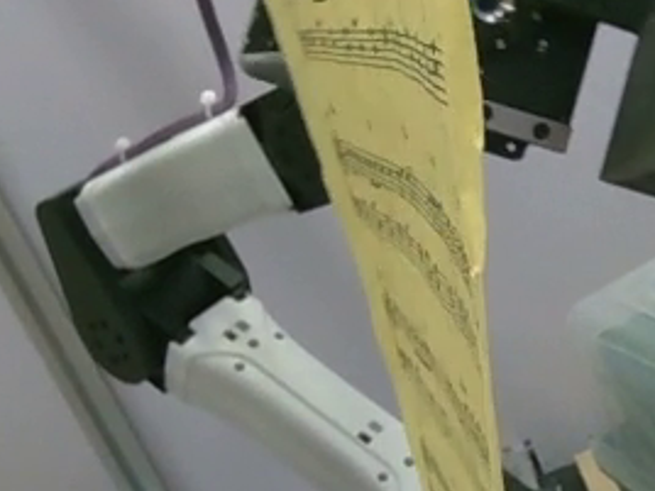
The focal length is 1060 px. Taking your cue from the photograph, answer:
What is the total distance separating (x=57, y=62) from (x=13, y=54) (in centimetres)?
3.0

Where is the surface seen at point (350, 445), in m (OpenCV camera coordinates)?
(0.015, 0.116, 0.622)

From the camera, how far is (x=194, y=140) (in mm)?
546

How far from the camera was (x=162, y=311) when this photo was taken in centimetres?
65.1

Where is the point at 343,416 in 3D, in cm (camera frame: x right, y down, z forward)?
(1.2, 10.1, 63.4)

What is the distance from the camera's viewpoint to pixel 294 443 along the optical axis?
0.638m

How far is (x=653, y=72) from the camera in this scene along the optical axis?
29.1 cm

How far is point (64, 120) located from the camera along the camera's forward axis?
82.4 cm

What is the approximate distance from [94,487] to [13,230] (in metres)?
0.345

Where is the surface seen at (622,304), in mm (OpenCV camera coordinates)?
(173, 34, 605)

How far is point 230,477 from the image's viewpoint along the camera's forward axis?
0.910m

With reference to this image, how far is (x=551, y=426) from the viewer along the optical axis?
0.908m

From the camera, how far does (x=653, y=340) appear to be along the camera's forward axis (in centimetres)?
55.1

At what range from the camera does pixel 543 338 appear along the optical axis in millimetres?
885
